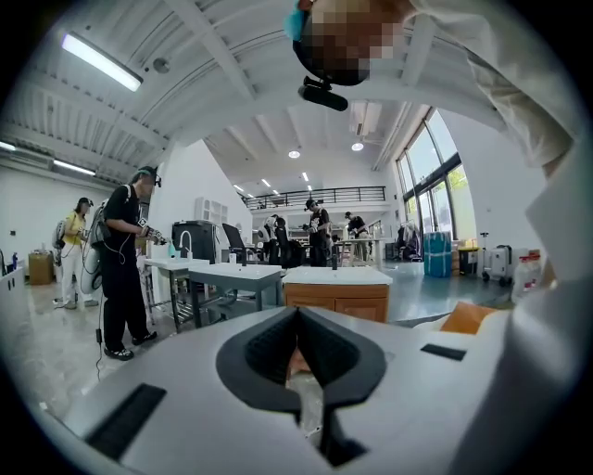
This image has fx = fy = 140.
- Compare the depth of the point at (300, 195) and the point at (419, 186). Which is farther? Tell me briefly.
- The point at (300, 195) is farther.
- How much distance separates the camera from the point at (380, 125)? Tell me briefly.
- The point at (380, 125) sits about 4.19 meters away.
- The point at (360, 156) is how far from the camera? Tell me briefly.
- 5.79 meters, roughly.
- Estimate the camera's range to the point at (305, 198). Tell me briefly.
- It's about 7.07 meters away.
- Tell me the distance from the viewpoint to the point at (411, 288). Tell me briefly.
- The depth is 1.78 meters.
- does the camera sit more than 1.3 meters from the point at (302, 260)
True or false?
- True
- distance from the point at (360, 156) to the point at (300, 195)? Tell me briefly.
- My estimate is 3.57 meters.
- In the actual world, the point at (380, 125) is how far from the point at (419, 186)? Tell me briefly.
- I get 2.87 meters.
